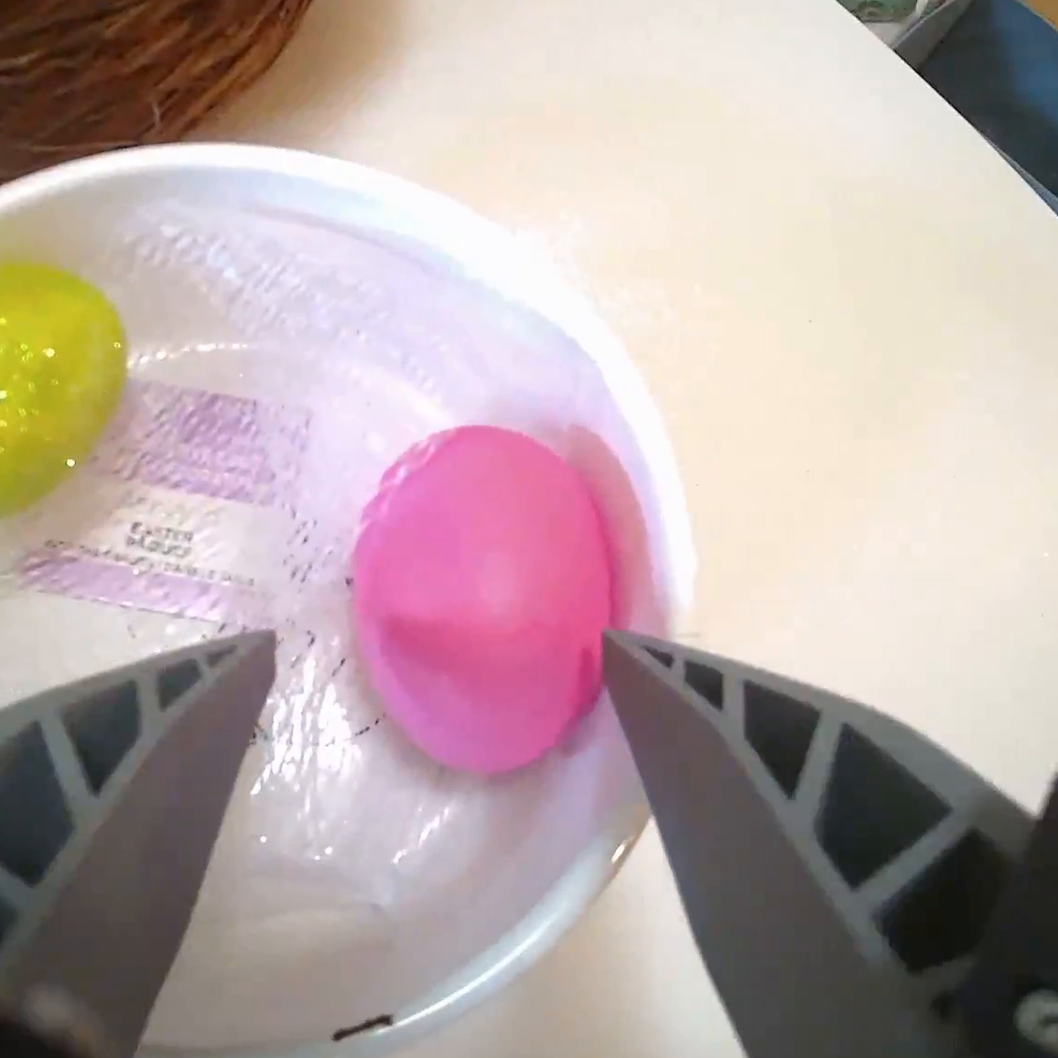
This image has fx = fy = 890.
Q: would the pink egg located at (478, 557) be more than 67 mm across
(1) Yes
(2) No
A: 2
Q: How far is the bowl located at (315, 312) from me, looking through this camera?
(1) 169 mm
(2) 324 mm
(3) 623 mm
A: 1
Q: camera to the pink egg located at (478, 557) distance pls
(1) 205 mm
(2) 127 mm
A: 2
